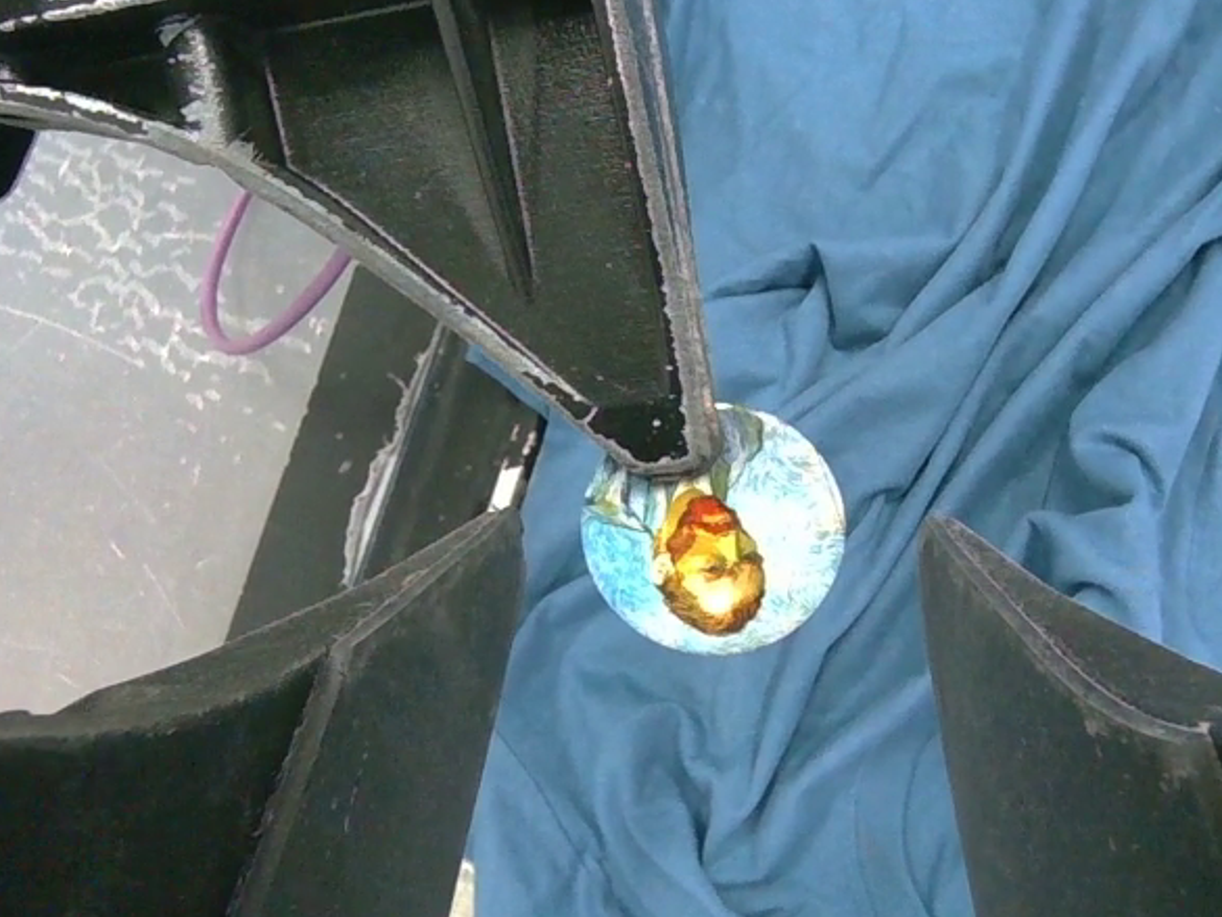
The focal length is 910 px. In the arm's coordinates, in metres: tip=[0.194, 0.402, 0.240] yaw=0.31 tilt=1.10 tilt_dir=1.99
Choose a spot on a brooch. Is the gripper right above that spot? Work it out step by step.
Brooch: at (713, 529)
Where the gripper would land: (714, 537)
Gap right in the picture ≈ 0.001 m
Gap up in the picture ≈ 0.002 m
Picture right, in the arm's axes = (cos(yaw), sin(yaw)) = (cos(0.31), sin(0.31)) = (0.952, 0.305)
Picture up, in the arm's axes = (-sin(yaw), cos(yaw)) = (-0.305, 0.952)
Move = gap right · picture right + gap up · picture up = 0.001 · (0.952, 0.305) + 0.002 · (-0.305, 0.952) = (0.000, 0.002) m
Target = tip + move = (0.194, 0.402) + (0.000, 0.002) = (0.194, 0.404) m
Distance to move = √(0.000² + 0.002²) = 0.002 m
Lined up (within 0.02 m)? 0.002 < 0.02, so yes
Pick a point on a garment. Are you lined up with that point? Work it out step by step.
Garment: at (1101, 345)
Where the gripper would land: (714, 537)
Gap right in the picture ≈ 0.098 m
Gap up in the picture ≈ 0.089 m
Picture right, in the arm's axes = (cos(yaw), sin(yaw)) = (cos(0.31), sin(0.31)) = (0.952, 0.305)
Picture up, in the arm's axes = (-sin(yaw), cos(yaw)) = (-0.305, 0.952)
Move = gap right · picture right + gap up · picture up = 0.098 · (0.952, 0.305) + 0.089 · (-0.305, 0.952) = (0.066, 0.115) m
Target = tip + move = (0.194, 0.402) + (0.066, 0.115) = (0.260, 0.517) m
Distance to move = √(0.066² + 0.115²) = 0.133 m
Lined up (within 0.02 m)? 0.133 ≥ 0.02, so no
